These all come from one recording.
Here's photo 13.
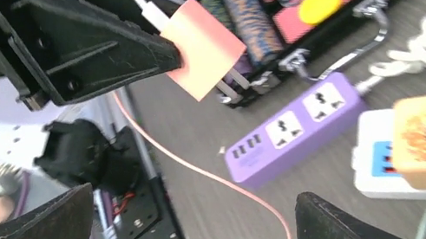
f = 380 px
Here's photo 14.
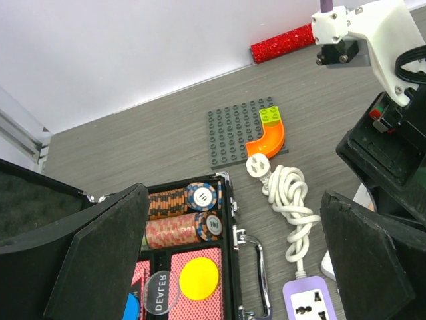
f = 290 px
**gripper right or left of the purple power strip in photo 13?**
left

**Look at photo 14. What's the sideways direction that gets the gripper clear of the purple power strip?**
left

